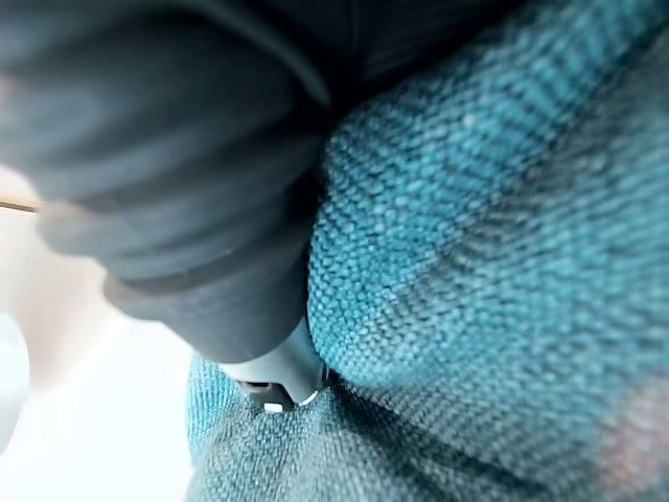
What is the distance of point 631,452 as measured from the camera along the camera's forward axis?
0.049 meters

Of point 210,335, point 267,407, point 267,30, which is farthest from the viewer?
point 267,407

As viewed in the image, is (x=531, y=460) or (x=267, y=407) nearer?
(x=531, y=460)

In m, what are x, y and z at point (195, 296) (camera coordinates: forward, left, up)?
(0.061, 0.025, -0.006)

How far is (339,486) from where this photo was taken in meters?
0.073

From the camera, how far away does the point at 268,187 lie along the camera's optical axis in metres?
0.062

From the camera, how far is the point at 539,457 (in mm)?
60

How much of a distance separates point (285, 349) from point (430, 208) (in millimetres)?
50

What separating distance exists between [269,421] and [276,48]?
89 millimetres

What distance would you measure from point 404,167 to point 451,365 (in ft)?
0.140

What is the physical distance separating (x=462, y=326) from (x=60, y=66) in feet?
0.248

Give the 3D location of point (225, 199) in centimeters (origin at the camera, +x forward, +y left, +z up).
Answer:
(5.8, 1.9, 1.2)

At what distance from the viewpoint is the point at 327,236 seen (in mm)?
71

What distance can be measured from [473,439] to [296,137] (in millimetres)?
72

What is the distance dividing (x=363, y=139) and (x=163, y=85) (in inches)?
1.43

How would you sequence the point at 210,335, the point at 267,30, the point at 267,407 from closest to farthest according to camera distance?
the point at 267,30, the point at 210,335, the point at 267,407

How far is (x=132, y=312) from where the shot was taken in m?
0.062

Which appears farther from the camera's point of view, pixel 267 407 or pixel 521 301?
pixel 267 407

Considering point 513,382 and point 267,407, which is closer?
point 513,382

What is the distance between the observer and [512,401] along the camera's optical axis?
0.201ft

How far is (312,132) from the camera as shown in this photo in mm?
62

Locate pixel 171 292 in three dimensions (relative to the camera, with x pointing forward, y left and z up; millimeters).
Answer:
(60, 30, -5)

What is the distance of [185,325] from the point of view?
0.215 feet
